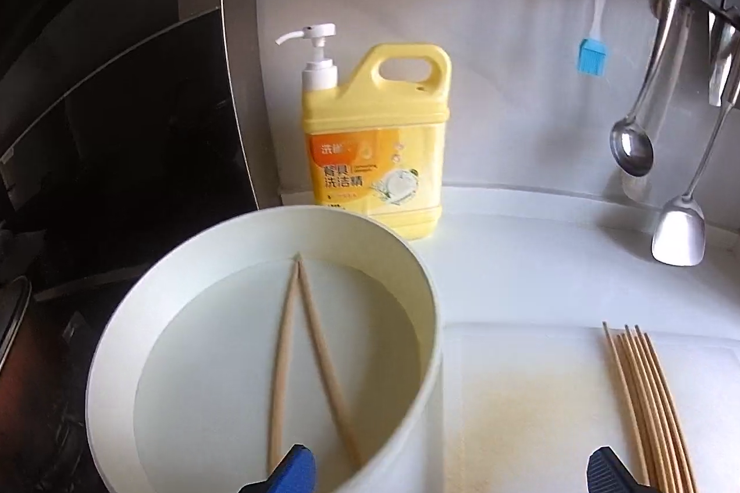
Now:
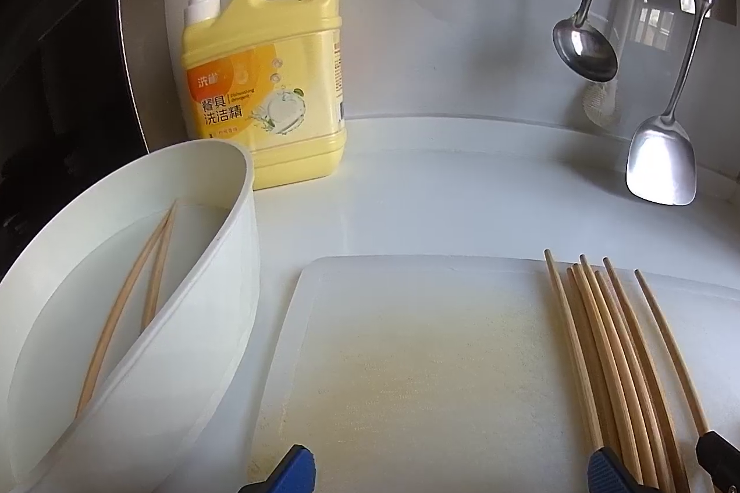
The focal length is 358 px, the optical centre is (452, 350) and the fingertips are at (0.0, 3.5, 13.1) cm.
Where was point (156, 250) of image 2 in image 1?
[302, 298]
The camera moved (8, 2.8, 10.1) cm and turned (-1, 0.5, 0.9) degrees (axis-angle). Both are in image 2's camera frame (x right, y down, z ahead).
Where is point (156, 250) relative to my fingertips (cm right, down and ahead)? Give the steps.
Match in image 1: (302, 298)
Lens distortion: too large to triangulate
Depth: about 18.4 cm
Right of the camera: about -21.3 cm
Down from the camera: about -7.2 cm
From the fingertips = (right, down, depth) - fingertips = (-21.3, -7.2, 18.4) - (0.0, 3.5, 13.1) = (-21.3, -10.7, 5.3) cm
Between the fingers? no
